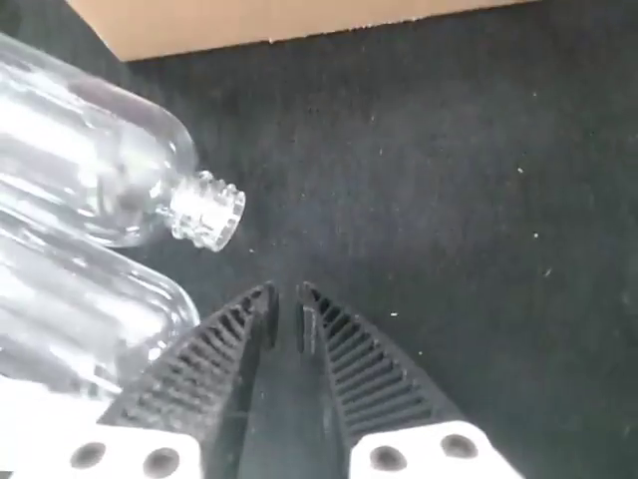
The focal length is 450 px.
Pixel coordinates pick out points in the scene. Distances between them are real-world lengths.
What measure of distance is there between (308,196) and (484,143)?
2.21 inches

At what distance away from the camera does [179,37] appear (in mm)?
135

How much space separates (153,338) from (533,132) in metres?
0.129

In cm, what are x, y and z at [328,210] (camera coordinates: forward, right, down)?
(13.9, 0.5, -0.7)

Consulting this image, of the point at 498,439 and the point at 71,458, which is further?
the point at 498,439

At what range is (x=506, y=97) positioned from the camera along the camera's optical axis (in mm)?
139

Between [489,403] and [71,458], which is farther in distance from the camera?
[489,403]

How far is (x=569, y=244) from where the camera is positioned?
13.4cm

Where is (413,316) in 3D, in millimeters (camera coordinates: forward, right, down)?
(135, 30, 25)

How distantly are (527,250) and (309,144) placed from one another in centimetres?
7.3

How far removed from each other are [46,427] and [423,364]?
4.41 inches

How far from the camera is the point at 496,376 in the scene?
13.2 cm

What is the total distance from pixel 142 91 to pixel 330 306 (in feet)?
0.307

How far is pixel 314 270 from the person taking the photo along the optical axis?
13.7cm

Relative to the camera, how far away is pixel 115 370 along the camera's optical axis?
0.133 meters

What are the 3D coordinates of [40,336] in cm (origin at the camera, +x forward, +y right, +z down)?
(13.6, -8.2, 3.1)

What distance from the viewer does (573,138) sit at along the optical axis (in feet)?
0.451

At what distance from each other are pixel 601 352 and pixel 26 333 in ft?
0.556

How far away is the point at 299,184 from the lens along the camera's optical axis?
0.460 ft

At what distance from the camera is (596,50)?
0.457ft

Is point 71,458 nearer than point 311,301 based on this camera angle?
Yes
